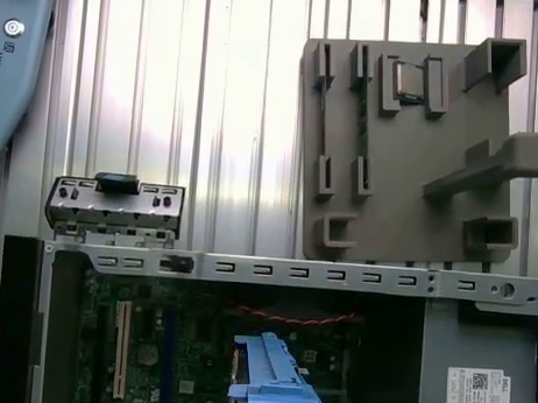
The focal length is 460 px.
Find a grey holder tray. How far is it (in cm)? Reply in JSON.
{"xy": [411, 155], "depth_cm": 45.1}
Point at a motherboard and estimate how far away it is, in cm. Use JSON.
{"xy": [155, 341], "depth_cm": 42.0}
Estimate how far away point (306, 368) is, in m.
0.425
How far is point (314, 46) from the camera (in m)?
0.449
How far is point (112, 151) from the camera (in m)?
0.442
